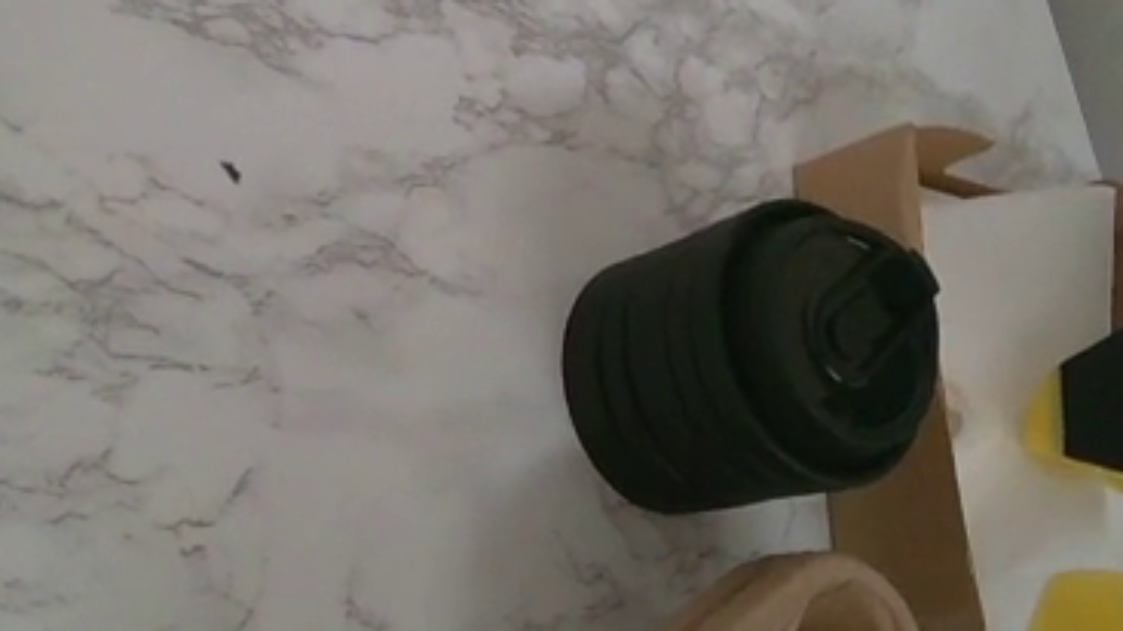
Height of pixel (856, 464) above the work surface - 7.9 cm
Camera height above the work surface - 29.7 cm
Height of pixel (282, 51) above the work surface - 0.0 cm
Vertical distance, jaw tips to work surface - 21.4 cm
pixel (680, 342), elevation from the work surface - 5.5 cm
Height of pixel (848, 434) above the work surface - 8.4 cm
